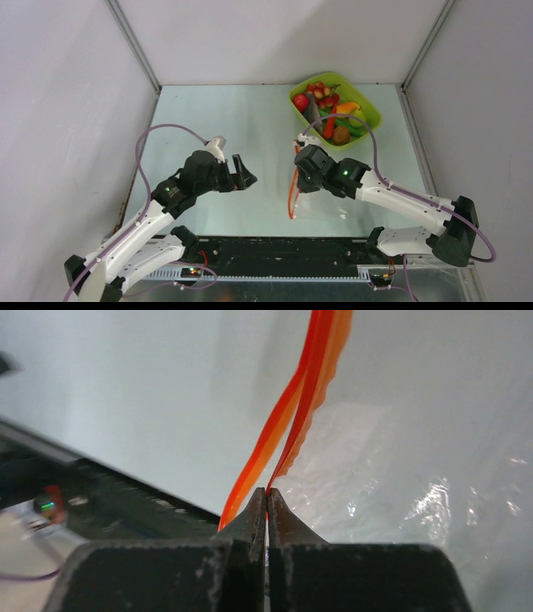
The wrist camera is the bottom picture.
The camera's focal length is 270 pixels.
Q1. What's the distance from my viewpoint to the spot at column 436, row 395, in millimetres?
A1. Close to 243 millimetres.

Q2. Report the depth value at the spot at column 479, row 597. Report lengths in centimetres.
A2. I'd estimate 27.8 centimetres.

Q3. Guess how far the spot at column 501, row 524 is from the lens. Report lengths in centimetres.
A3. Somewhere near 25.6 centimetres.

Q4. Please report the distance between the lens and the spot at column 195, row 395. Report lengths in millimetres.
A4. Close to 299 millimetres.

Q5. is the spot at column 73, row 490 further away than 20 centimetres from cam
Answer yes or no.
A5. Yes

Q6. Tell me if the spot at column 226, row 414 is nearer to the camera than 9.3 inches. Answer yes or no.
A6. No

